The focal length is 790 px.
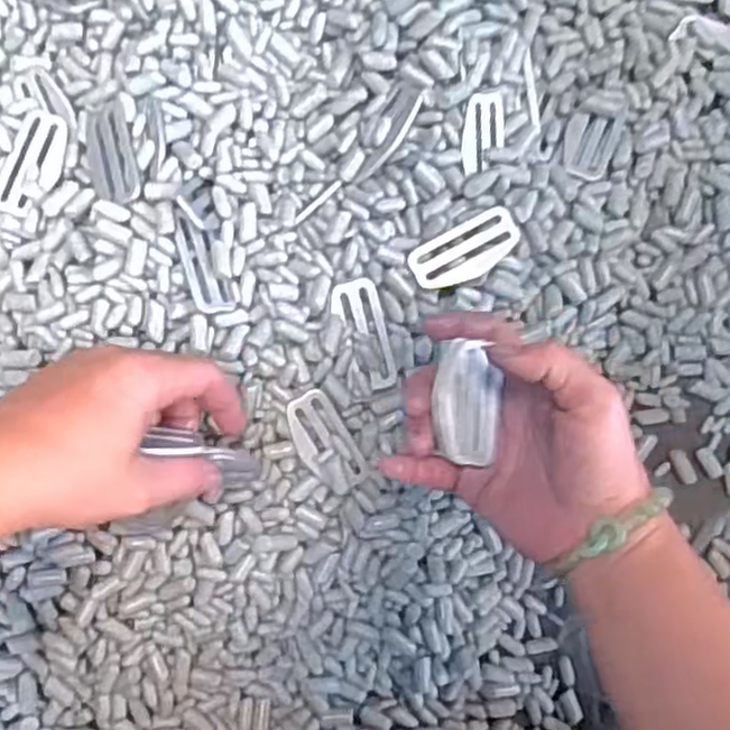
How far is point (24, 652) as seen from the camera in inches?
16.39

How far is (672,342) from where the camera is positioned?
1.575 feet

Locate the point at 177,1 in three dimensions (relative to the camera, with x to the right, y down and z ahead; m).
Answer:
(-0.099, -0.191, 0.421)

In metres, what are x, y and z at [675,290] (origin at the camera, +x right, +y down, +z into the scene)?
(0.182, -0.043, 0.477)

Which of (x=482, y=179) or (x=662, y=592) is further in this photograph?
(x=482, y=179)

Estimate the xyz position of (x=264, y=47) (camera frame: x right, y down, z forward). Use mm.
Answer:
(-55, -171, 433)

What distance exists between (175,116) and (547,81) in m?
0.215

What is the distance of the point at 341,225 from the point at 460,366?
0.099m

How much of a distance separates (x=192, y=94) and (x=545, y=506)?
0.279 m

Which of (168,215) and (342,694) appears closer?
(168,215)

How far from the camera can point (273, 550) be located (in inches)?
16.67

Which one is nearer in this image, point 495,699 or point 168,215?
point 168,215

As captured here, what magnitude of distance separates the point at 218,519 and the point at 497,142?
0.256m

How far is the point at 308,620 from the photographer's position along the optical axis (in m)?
0.450

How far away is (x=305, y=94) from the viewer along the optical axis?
43.6cm

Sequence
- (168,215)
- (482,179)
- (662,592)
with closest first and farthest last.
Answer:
(662,592)
(168,215)
(482,179)

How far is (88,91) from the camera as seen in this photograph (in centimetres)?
42.7

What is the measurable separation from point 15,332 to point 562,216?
30.4 centimetres

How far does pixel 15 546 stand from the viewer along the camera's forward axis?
409 mm

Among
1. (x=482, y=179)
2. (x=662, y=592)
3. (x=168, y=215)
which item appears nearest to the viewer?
(x=662, y=592)

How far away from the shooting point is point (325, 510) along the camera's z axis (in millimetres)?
430

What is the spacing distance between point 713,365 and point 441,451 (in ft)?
0.686

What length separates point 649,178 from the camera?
1.540 ft
